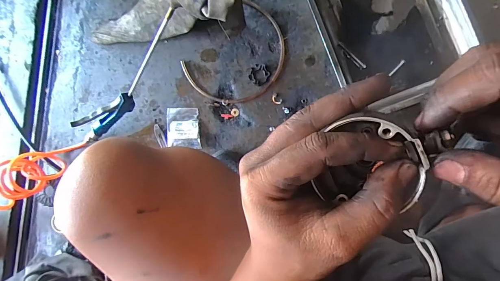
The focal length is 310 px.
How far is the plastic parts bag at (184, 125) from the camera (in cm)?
66.2
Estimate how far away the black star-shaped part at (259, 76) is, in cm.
64.1
